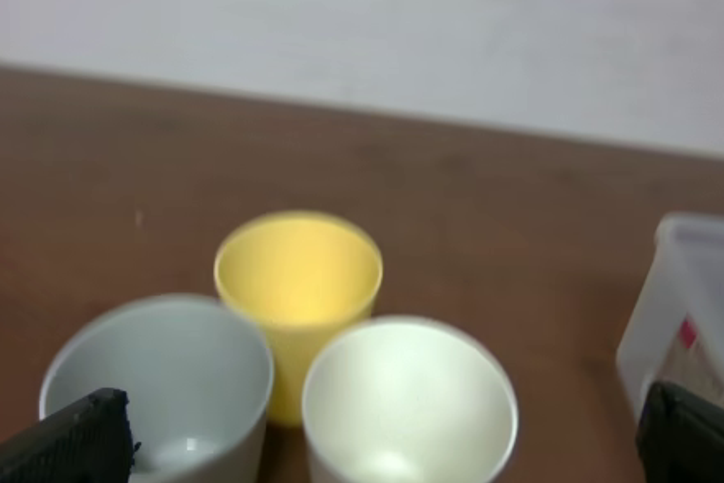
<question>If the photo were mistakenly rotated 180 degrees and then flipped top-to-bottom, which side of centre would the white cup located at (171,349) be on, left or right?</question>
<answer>Right</answer>
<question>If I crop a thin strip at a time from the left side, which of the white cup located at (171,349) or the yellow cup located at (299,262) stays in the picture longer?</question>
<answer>The yellow cup</answer>
